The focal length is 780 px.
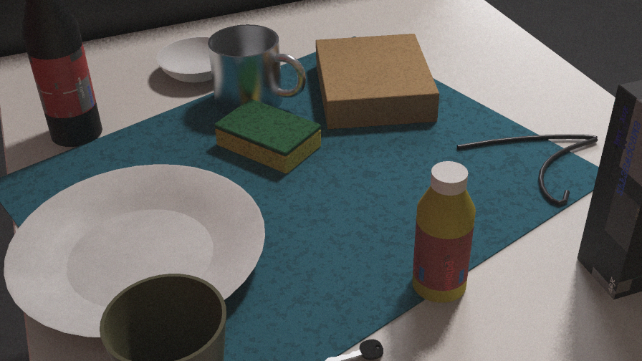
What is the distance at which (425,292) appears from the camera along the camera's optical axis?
0.705m

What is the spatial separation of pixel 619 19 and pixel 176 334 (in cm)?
221.4

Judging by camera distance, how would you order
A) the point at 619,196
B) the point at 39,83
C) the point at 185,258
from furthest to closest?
the point at 39,83
the point at 185,258
the point at 619,196

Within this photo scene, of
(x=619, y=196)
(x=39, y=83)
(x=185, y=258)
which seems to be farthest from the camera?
(x=39, y=83)

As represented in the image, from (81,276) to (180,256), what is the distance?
94 mm

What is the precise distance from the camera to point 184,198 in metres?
0.819

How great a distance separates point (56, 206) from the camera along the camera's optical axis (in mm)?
796

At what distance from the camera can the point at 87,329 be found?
2.174ft

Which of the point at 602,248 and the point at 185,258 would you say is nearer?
the point at 602,248

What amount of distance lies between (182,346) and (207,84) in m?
0.475

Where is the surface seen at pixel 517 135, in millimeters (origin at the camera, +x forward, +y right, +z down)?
(914, 229, -53)

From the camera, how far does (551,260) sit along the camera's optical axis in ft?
2.454

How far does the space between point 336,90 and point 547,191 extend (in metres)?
0.269

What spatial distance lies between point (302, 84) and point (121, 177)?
0.245 metres

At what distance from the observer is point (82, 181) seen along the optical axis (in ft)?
2.697

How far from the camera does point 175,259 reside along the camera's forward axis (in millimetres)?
753

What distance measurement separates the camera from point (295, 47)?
1.103m

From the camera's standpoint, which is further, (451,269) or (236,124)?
(236,124)

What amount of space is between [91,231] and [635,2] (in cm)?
226.8

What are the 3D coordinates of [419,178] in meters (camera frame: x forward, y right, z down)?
(0.852, 0.107, -0.002)

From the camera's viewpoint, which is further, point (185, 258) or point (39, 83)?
point (39, 83)

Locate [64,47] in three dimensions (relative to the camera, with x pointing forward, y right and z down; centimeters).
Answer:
(84.5, -27.7, -14.3)

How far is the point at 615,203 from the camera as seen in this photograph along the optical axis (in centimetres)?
67.1
